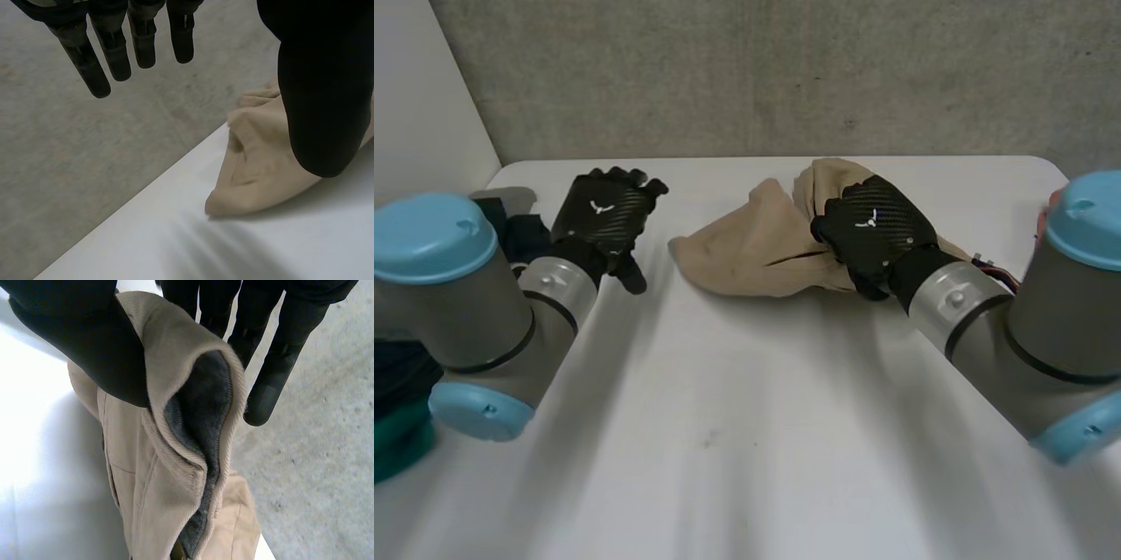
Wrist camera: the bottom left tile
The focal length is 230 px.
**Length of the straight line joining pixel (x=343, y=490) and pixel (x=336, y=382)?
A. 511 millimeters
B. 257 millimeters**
B.

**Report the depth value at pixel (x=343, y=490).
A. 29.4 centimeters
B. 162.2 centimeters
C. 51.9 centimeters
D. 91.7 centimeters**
C.

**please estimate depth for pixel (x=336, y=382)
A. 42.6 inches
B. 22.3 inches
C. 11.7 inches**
B.

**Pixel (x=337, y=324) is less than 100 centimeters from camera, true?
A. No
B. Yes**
B.

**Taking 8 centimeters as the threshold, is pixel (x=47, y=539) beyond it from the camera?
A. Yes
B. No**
A.

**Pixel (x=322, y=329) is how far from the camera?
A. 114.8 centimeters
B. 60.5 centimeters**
B.

